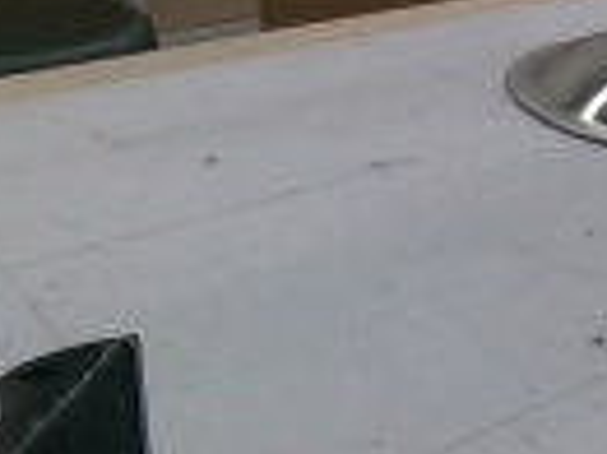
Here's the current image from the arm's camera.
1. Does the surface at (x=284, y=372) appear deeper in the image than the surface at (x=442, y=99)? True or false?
False
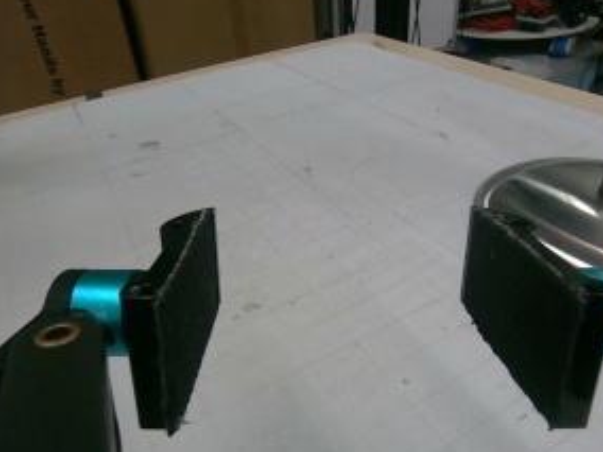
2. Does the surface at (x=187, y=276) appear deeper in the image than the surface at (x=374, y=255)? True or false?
False
